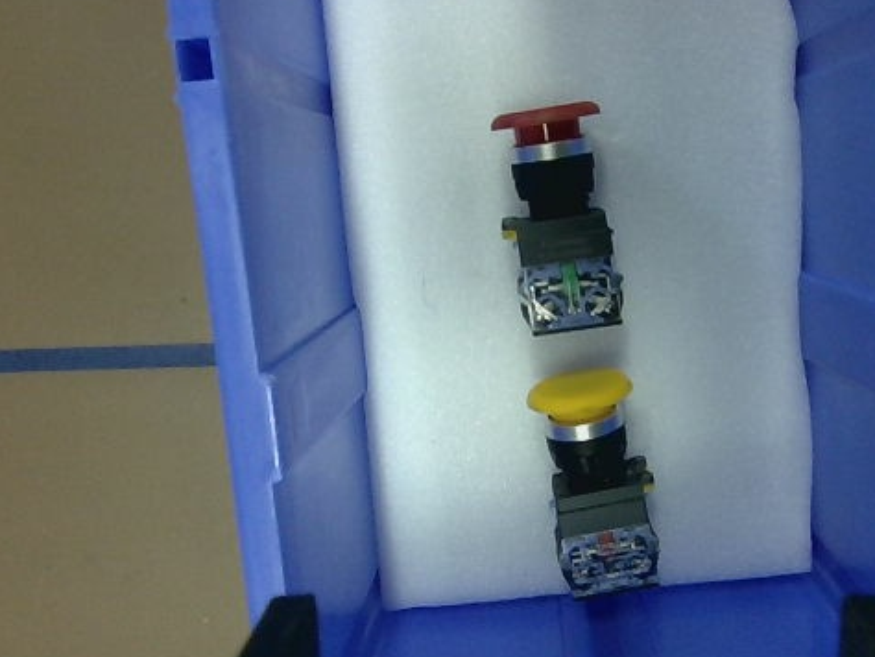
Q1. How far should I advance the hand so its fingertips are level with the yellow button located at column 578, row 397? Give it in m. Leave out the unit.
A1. 0.143

